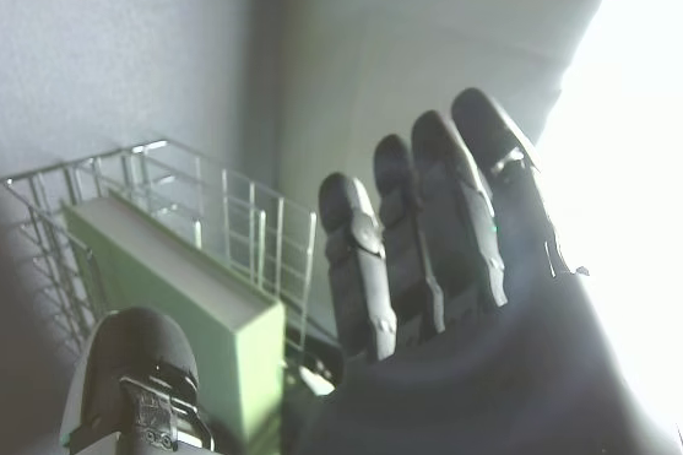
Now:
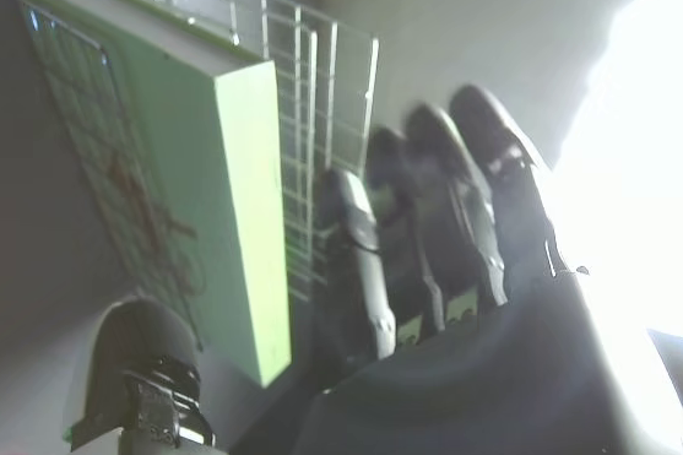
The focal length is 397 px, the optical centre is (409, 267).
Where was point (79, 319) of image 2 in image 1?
[39, 440]
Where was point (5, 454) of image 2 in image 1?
out of view
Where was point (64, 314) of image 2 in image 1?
[25, 438]
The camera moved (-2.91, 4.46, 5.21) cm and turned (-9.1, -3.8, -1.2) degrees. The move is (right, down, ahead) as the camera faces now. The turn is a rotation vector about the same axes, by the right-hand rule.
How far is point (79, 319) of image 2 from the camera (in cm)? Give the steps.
In image 1: (39, 440)
Lens distortion: too large to triangulate
Depth by eye ≈ 32.1 cm
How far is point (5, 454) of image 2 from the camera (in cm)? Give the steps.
In image 1: out of view, so can't triangulate
Depth by eye ≈ 31.8 cm
